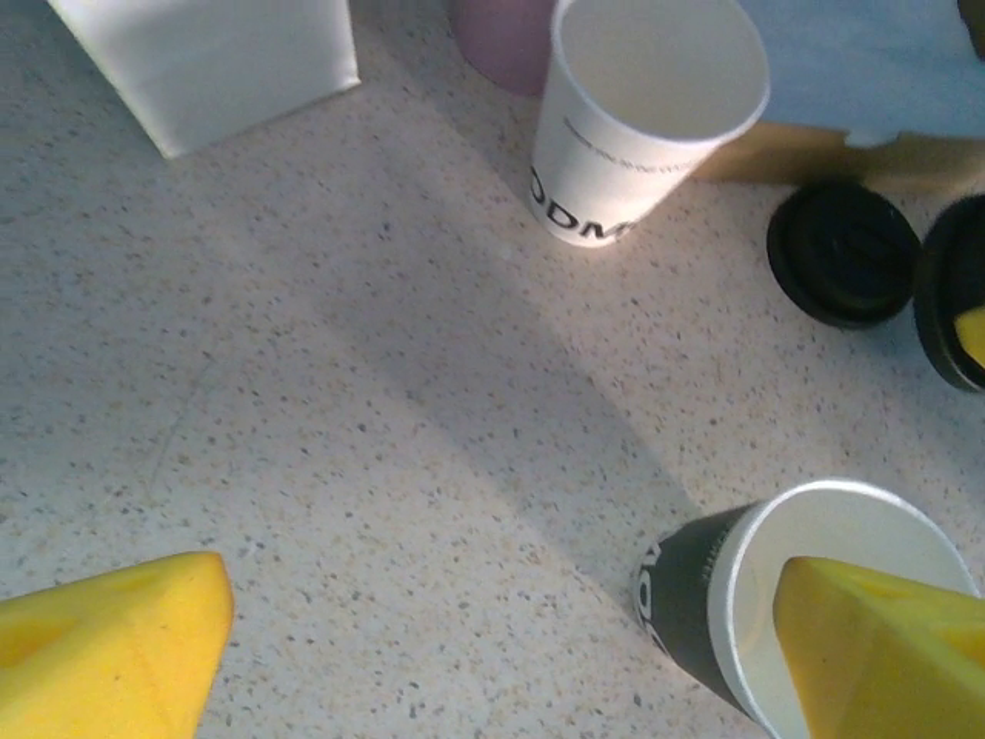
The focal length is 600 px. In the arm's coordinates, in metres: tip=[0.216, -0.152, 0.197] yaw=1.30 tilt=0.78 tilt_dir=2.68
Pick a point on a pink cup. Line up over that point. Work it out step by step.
Pink cup: pixel (504, 34)
Going straight down, the gripper lands at: (424, 559)
Offset right in the image ≈ 0.028 m
Offset up in the image ≈ 0.262 m
Image right, in the arm's axes = (cos(yaw), sin(yaw)) = (cos(1.30), sin(1.30)) = (0.267, 0.964)
Image up, in the arm's axes = (-sin(yaw), cos(yaw)) = (-0.964, 0.267)
Move = offset right × image right + offset up × image up = 0.028 × (0.267, 0.964) + 0.262 × (-0.964, 0.267) = (-0.245, 0.097) m
New position = tip + move = (0.216, -0.152) + (-0.245, 0.097) = (-0.029, -0.055) m
Length of the move = √((-0.245)² + 0.097²) = 0.264 m
Lined up already (within 0.02 m)? 0.264 ≥ 0.02, so no
